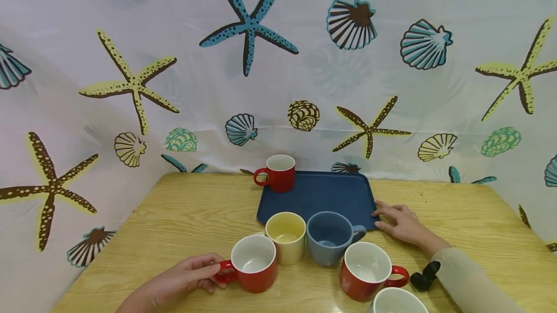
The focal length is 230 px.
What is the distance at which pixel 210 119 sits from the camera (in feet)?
1.973

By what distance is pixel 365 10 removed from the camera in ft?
1.392

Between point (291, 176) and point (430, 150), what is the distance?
0.389 meters

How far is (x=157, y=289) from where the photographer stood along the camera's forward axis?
366 millimetres

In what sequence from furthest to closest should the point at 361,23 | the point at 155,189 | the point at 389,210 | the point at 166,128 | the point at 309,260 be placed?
the point at 155,189
the point at 166,128
the point at 389,210
the point at 309,260
the point at 361,23

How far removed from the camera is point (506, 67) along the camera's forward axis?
47.7cm

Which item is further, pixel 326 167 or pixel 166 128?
pixel 326 167

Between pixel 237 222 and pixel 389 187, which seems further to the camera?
pixel 389 187

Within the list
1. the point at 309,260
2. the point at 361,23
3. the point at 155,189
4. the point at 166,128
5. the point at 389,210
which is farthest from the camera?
the point at 155,189

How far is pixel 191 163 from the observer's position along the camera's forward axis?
28.57 inches

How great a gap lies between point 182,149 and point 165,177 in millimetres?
168

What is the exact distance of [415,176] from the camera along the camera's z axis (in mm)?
694

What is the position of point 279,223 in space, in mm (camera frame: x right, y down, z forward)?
(-29, 150, 460)

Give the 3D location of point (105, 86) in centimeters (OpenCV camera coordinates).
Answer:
(-34.5, -13.9, 42.2)

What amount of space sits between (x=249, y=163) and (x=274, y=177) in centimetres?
11.0

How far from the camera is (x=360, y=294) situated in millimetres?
431

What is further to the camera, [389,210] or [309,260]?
[389,210]

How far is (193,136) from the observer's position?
64.2 cm

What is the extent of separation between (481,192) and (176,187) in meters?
0.886

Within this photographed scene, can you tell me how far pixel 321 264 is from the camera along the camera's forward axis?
46.8 cm

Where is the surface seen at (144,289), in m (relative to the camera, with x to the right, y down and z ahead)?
(-0.237, 0.236, 0.366)

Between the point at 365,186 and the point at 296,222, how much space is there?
0.290 meters

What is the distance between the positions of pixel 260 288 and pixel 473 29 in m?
0.671
